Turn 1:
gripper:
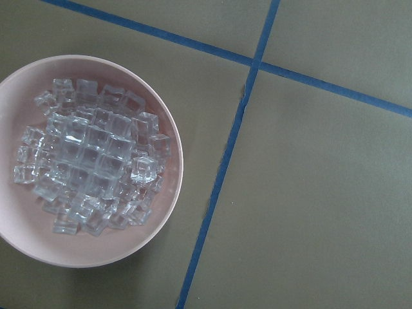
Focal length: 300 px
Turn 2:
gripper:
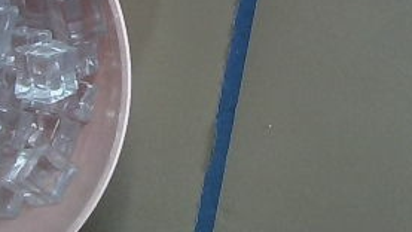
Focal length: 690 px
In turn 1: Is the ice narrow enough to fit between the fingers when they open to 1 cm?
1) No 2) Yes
1) No

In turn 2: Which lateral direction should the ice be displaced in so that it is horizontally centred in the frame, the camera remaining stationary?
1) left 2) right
2) right

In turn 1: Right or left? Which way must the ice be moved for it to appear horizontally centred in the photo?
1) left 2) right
2) right

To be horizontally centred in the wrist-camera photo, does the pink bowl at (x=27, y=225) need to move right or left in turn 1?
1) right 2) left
1) right

